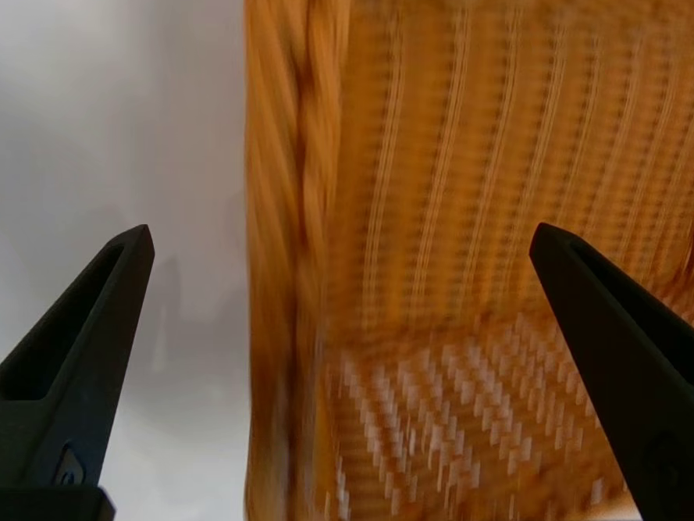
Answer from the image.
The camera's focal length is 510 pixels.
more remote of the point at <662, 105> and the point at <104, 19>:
the point at <662, 105>
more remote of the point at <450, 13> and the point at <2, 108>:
the point at <450, 13>
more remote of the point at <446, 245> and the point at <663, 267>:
the point at <663, 267>
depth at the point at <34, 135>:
12.6 centimeters
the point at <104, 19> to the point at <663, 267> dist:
27.9 centimeters
